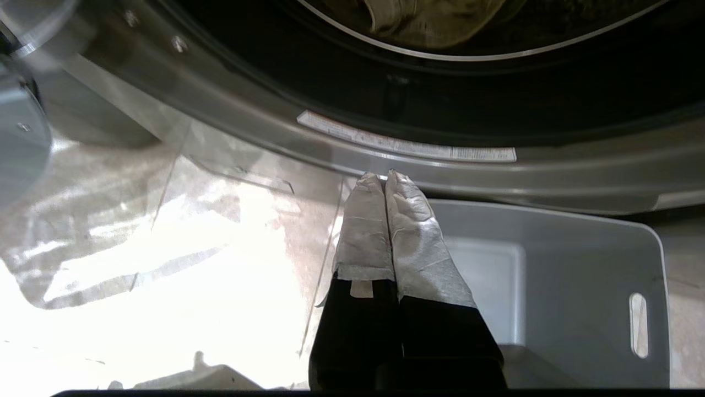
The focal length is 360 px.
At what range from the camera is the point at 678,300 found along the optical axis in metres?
0.729

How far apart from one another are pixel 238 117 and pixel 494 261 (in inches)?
22.35

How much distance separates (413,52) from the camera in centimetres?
38.7

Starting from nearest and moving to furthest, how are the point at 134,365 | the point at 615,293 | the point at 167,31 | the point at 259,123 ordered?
the point at 167,31, the point at 259,123, the point at 615,293, the point at 134,365

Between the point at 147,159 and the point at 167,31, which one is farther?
the point at 147,159

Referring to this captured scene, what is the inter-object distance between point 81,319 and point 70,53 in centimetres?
59.7

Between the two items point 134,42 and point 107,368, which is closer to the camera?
point 134,42

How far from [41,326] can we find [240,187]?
42.5cm

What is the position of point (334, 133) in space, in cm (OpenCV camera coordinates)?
(-2.4, -7.7, 40.8)

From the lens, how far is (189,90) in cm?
34.1

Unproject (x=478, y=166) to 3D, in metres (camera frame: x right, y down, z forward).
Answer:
(0.142, -0.039, 0.409)

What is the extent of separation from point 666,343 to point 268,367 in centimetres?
59.5

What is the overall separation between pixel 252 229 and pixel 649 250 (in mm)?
621

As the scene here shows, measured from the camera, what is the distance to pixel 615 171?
0.347m

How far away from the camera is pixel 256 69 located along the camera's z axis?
0.301 metres

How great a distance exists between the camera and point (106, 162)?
681 mm

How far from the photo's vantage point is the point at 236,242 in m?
0.680

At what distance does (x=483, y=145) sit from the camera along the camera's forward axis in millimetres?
356

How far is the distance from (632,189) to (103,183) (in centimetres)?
82.1

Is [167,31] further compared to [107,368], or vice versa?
[107,368]

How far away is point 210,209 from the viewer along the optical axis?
68.5 cm

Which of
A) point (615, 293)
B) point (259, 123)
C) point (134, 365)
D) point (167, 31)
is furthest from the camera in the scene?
point (134, 365)

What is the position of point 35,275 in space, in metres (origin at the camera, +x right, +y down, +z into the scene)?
(-0.581, 0.136, 0.641)
